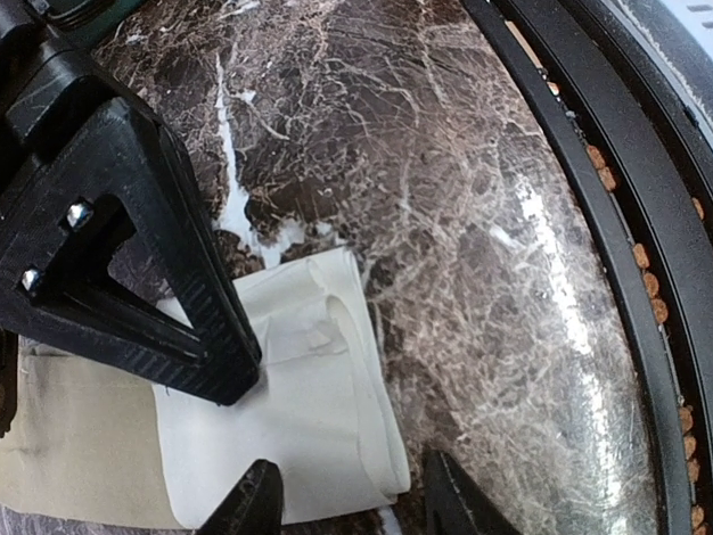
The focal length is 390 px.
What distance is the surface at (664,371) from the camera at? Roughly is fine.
about 8 centimetres
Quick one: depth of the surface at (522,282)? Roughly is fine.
about 10 centimetres
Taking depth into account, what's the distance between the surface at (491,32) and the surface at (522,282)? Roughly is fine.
about 10 centimetres
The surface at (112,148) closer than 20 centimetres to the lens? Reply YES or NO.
YES
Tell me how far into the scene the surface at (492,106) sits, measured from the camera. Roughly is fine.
about 12 centimetres
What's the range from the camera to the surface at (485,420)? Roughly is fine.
about 10 centimetres
